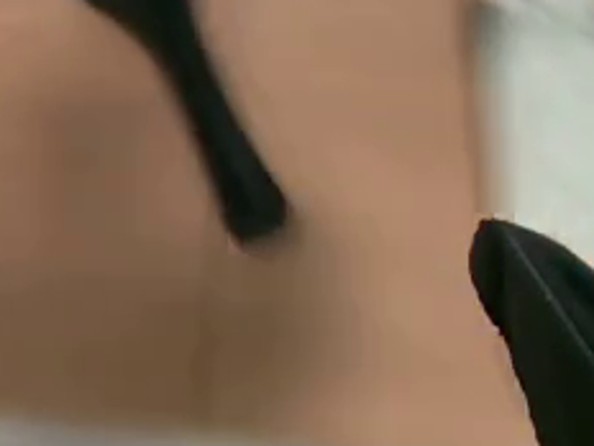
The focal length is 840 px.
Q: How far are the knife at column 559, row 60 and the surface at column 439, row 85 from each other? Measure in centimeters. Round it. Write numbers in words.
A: four centimetres
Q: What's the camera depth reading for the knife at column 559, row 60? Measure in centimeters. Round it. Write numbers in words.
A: thirty-three centimetres
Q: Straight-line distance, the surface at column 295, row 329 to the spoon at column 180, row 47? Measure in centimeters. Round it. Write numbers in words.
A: twelve centimetres
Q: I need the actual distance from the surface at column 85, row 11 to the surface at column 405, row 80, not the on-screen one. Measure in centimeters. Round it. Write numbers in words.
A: thirteen centimetres
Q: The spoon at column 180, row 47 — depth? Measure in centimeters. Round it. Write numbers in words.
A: thirty-one centimetres
